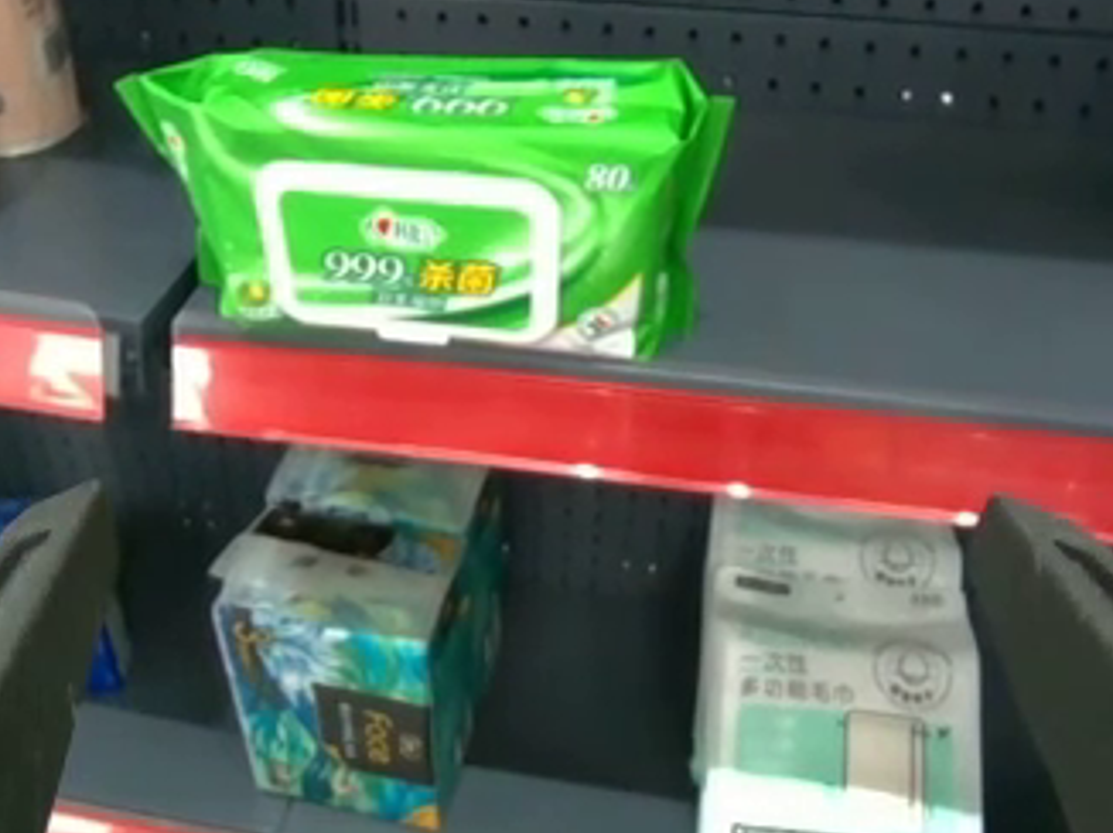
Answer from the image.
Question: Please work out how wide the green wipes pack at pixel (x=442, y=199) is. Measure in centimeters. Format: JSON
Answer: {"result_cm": 10.4}

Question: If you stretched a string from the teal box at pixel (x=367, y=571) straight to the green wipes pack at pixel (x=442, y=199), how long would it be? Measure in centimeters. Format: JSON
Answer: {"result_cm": 28.1}

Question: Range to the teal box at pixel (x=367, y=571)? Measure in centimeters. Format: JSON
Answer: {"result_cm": 64.4}

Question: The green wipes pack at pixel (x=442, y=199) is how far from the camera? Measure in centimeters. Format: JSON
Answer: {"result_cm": 40.0}

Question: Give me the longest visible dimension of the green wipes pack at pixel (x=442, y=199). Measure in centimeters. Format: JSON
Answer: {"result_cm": 19.1}

